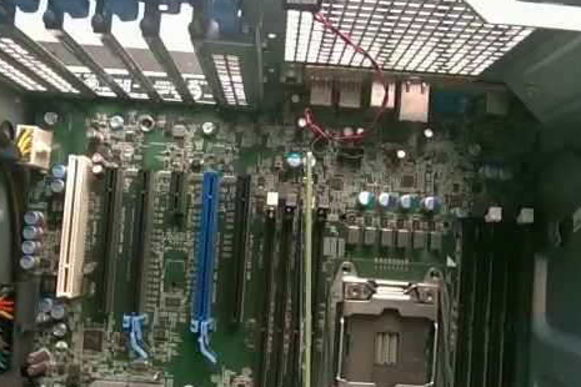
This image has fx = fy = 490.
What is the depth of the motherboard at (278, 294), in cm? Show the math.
Physical size ≈ 26.1 cm
Edge pixels: (40, 298), (459, 292)
Size in the image = √((459 - 40)² + (298 - 292)²) = 419 px
Depth = focal length × physical size / size in the image = 490 × 26.1 / 419 = 30.5 cm
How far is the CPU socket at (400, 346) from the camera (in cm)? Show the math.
Physical size ≈ 7.0 cm
Edge pixels: (333, 345), (444, 348)
Size in the image = √((444 - 333)² + (348 - 345)²) = 111 px
Depth = focal length × physical size / size in the image = 490 × 7.0 / 111 = 30.9 cm
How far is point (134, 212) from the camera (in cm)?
30.9
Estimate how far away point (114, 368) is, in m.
0.30
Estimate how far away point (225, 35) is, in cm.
20.6
